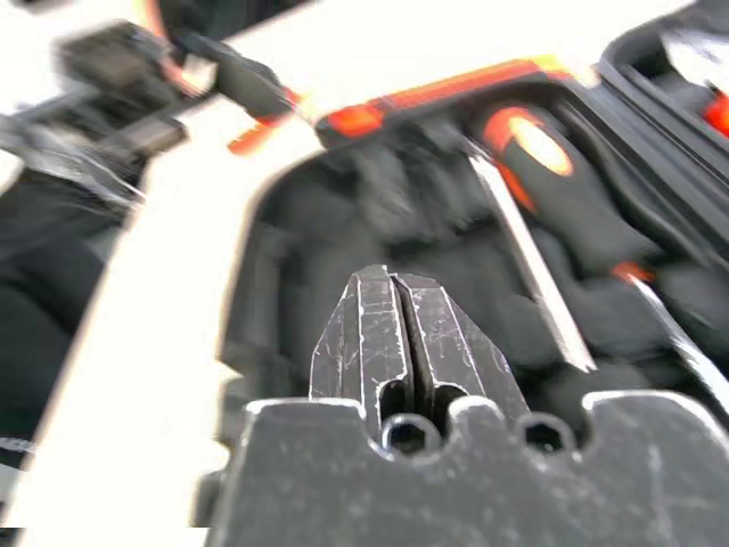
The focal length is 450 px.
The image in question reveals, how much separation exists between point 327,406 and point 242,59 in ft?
0.624

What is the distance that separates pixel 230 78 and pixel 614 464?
210mm

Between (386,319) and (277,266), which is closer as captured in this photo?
(386,319)

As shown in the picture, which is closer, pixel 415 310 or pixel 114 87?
pixel 415 310

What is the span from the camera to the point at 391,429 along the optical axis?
5.6cm

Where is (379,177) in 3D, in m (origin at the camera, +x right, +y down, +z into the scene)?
(0.007, -0.038, 0.186)

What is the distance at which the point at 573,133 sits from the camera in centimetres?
16.7

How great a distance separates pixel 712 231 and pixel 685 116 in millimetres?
46

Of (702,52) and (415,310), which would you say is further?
(702,52)

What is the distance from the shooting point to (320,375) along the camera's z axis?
0.224ft

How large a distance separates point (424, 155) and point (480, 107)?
3.3 centimetres

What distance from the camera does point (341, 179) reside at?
0.659ft

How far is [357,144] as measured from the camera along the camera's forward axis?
198 millimetres

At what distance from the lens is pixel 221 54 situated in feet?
0.661

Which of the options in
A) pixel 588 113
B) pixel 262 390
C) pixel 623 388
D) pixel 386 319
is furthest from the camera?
pixel 588 113

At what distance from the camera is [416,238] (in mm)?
165

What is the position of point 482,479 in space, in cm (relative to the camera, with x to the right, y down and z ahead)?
(1.2, 2.0, 4.3)

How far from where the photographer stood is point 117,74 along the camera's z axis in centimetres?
19.0

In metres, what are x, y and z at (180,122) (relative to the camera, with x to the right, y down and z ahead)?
(-0.085, -0.068, 0.208)

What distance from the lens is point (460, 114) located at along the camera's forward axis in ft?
0.640

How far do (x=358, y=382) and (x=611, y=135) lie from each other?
13.3 centimetres

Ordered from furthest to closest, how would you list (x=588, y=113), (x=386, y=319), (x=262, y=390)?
(x=588, y=113), (x=262, y=390), (x=386, y=319)
